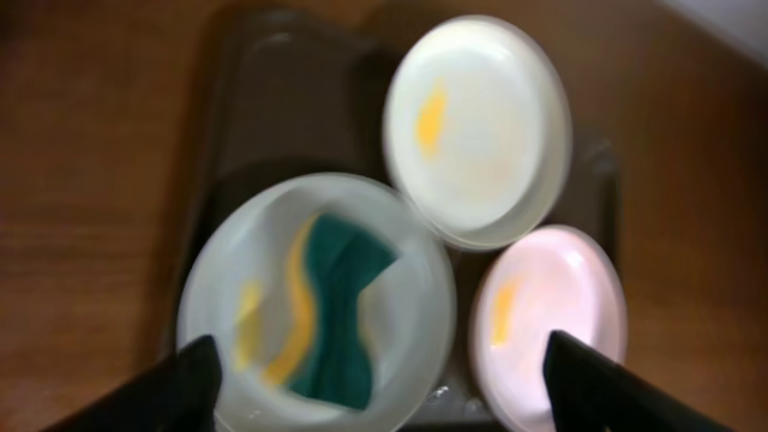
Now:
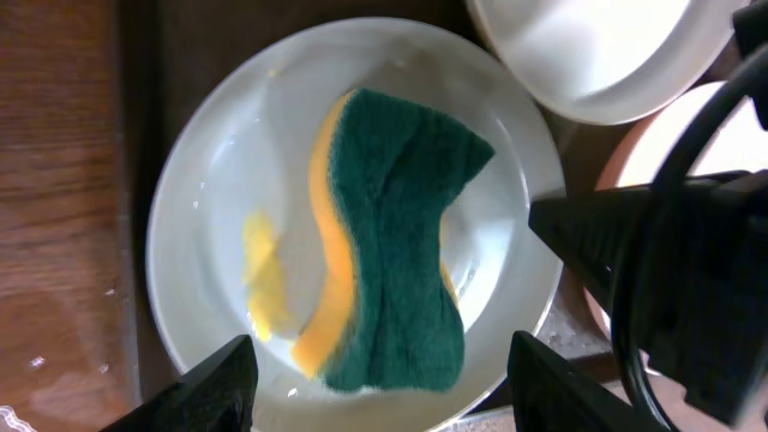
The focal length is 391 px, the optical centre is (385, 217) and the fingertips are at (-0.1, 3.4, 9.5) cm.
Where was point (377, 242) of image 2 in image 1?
[325, 303]
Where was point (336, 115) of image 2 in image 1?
[307, 226]
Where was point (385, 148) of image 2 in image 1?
[332, 248]
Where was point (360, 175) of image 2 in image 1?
[317, 262]
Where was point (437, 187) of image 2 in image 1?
[359, 274]
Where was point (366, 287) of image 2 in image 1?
[318, 328]
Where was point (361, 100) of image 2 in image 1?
[322, 219]
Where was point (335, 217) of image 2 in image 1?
[303, 284]
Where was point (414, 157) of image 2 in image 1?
[352, 254]
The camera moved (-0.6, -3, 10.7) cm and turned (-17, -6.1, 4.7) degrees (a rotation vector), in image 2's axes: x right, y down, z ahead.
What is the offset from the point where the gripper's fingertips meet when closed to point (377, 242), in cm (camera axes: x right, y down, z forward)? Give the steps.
In image 1: (325, 303)
Lens distortion: small
With the camera's turn undone = (325, 303) rotated by (17, 6.1, -4.7) degrees = (370, 188)
Shift in y = 188 - 242 = -54 px
Pixels from centre = 188 - 217 = -29 px
Depth = (focal length * move down - pixels from centre * move ahead) / shift = (391 * (-3) - (-29) * 10.7) / (-54) = (-1173 - (-310.3)) / (-54) = -862.7 / (-54) = 16.0 cm
Right of the camera = (x - centre x) * depth / focal length = (377 - 385) * 16.0 / 391 = -0.3 cm
Down from the camera = (y - centre y) * depth / focal length = (242 - 217) * 16.0 / 391 = 1.0 cm
From the fingertips = (right, down, depth) - fingertips = (-0.3, 1.0, 16.0) - (-0.1, 3.4, 9.5) = (-0.2, -2.4, 6.5) cm
Would the fingertips close on that exact spot? no
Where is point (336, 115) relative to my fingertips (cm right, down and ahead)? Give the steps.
In image 1: (307, 226)
Lens distortion: small
With the camera's turn undone = (307, 226) rotated by (17, 6.1, -4.7) degrees = (344, 113)
Shift in x = 344 - 336 = 8 px, too small to triangulate
Depth by eye ~ 15.4 cm
Right of the camera = (x - centre x) * depth / focal length = (336 - 385) * 15.4 / 391 = -1.9 cm
Down from the camera = (y - centre y) * depth / focal length = (115 - 217) * 15.4 / 391 = -4.0 cm
From the fingertips = (right, down, depth) - fingertips = (-1.9, -4.0, 15.4) - (-0.1, 3.4, 9.5) = (-1.8, -7.4, 5.9) cm
Would the fingertips close on that exact spot? no
